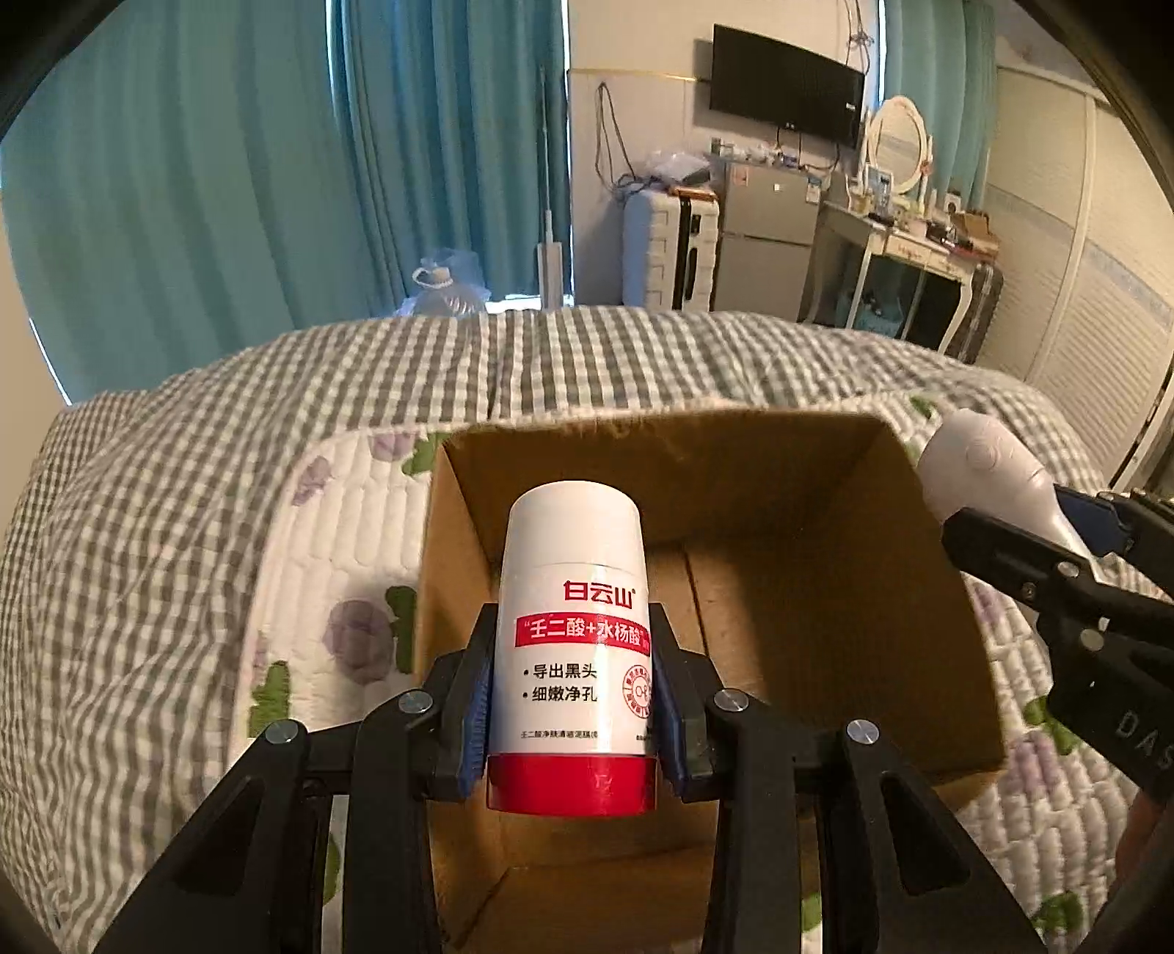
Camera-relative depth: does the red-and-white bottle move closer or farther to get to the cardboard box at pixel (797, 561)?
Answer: farther
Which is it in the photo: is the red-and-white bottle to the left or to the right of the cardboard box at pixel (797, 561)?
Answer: left
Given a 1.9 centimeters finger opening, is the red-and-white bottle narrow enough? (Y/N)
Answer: N
